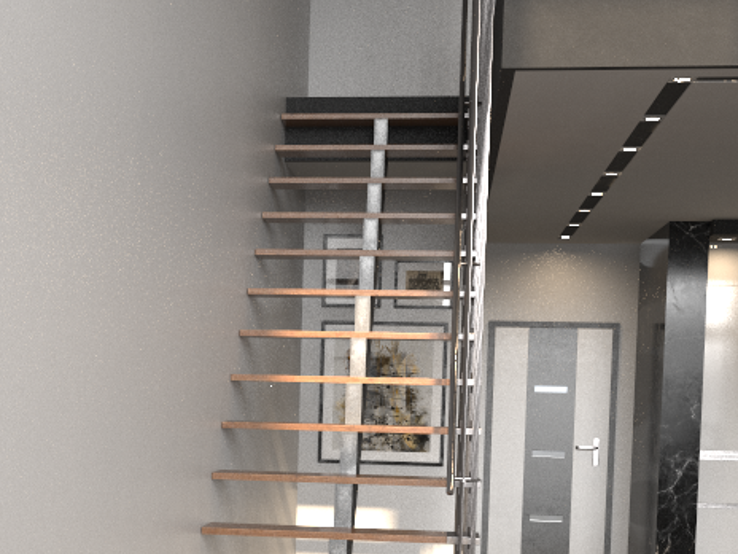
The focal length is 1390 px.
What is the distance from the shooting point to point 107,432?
4.19 m

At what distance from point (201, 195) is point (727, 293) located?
5.08 m

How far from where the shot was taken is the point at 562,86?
5.51m

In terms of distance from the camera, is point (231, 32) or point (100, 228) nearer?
point (100, 228)

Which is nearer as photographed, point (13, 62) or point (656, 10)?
point (13, 62)

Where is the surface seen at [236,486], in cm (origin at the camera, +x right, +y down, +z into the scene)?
(-66, 103, 683)

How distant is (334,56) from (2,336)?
6.97 meters

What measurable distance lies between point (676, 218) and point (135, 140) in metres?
5.53

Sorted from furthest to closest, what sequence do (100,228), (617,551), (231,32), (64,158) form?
(617,551), (231,32), (100,228), (64,158)

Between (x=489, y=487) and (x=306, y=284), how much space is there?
231 cm

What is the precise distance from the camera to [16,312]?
330cm

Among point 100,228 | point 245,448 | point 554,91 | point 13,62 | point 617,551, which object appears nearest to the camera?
point 13,62

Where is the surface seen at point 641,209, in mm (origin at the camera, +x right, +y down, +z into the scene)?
(1668, -393, 8946)

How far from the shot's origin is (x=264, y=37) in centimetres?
766

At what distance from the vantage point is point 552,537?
35.2 feet

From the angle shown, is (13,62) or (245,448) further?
(245,448)

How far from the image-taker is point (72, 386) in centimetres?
379

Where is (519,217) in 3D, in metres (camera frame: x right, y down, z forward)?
(0.97, -0.37, 9.40)

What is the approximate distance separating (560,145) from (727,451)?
3771 millimetres

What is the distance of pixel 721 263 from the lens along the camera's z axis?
32.2ft

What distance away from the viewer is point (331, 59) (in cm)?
994

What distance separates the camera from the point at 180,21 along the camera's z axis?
17.5ft

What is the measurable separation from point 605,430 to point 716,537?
1415 mm
